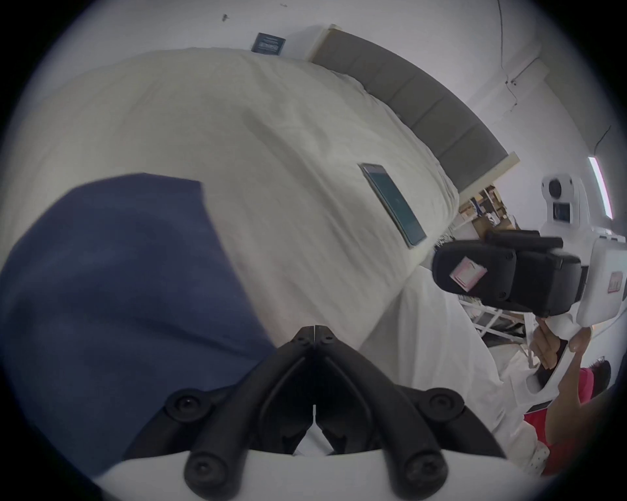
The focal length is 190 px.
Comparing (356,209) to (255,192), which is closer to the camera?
(255,192)

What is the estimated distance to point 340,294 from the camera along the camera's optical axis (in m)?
0.162

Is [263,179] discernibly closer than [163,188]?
No

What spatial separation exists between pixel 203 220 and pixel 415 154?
2.127 feet

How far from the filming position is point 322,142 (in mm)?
257

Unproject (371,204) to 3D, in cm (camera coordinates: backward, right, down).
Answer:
(-24.7, 8.1, -6.5)

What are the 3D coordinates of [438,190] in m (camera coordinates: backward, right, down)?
(-0.476, 0.389, -0.188)

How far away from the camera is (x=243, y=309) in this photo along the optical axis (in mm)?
119

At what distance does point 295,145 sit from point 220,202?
0.138 metres

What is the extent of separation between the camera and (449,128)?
473 mm

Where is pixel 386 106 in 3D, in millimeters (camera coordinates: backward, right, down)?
(-578, 302, -603)

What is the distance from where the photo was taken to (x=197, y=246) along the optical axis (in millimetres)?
116

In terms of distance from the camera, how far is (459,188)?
0.541m

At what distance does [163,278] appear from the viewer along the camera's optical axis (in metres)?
0.095

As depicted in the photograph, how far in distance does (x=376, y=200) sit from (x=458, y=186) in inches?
22.29

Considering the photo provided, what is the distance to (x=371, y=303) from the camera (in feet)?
0.580

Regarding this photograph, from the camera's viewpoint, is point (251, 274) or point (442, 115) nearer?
point (251, 274)

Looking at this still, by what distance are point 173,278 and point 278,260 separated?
8.0 centimetres

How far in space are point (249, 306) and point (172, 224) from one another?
84 millimetres

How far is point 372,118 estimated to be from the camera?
1.534ft

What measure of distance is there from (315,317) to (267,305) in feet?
0.131

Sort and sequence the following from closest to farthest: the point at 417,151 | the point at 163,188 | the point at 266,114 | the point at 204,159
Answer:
the point at 163,188 < the point at 204,159 < the point at 266,114 < the point at 417,151

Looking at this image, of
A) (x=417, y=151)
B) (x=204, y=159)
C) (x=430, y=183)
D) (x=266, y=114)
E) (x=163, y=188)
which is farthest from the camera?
(x=417, y=151)
